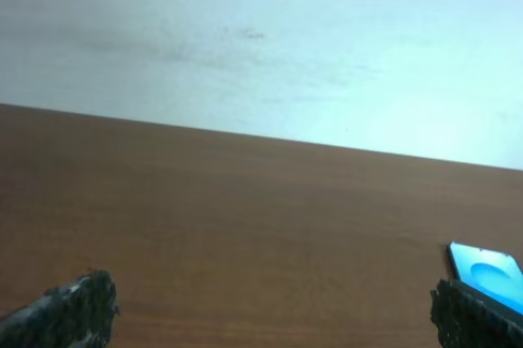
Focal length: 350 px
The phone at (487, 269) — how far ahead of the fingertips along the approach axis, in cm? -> The phone at (487, 269) lies ahead of the gripper tips, along the gripper axis, by 22.8 centimeters.
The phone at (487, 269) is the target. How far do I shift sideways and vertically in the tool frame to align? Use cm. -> The in-plane displacement from the gripper axis to the phone at (487, 269) amounts to 22.9 centimeters right and 19.3 centimeters down.
